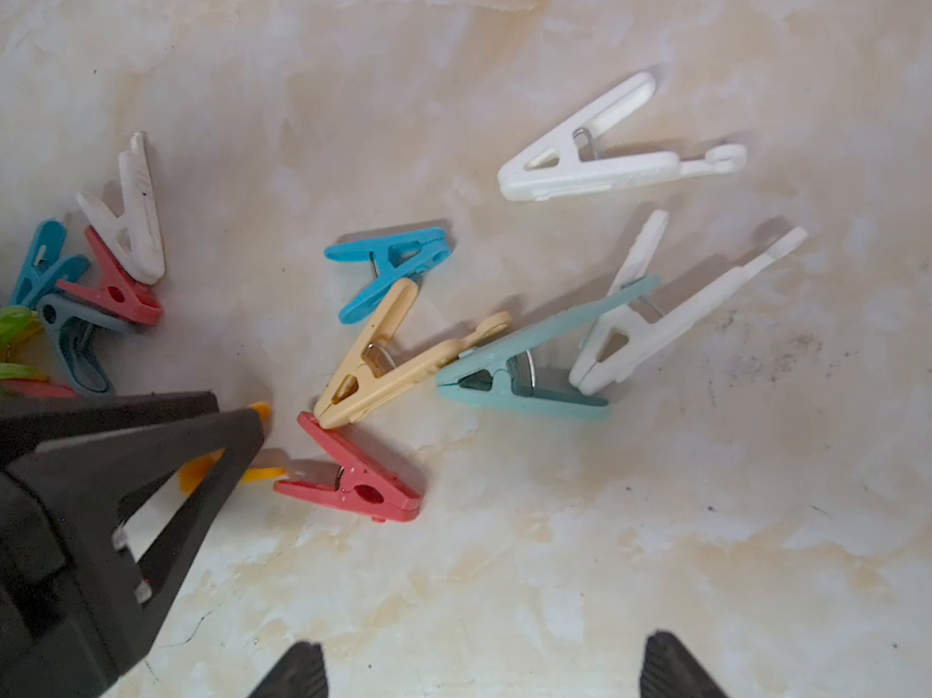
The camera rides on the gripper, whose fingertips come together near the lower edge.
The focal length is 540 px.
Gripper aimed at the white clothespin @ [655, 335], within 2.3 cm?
no
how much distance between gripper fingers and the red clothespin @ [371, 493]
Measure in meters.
0.112 m
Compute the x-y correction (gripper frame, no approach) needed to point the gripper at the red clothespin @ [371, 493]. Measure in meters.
0.044 m to the left; 0.038 m down
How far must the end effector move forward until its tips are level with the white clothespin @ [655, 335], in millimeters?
96 mm
